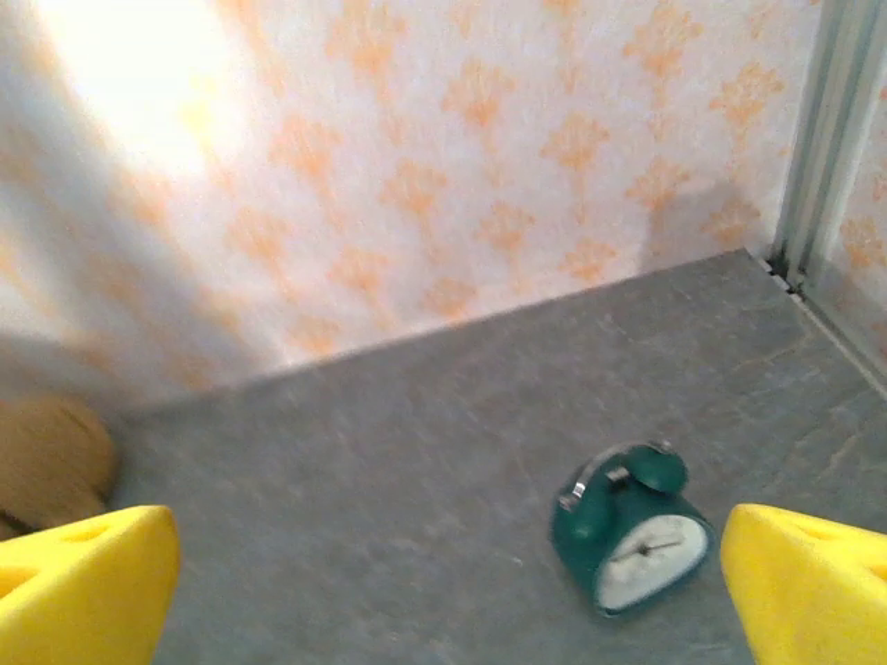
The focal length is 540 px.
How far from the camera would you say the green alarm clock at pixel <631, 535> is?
29.5 cm
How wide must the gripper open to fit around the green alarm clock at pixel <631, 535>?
8.0 cm
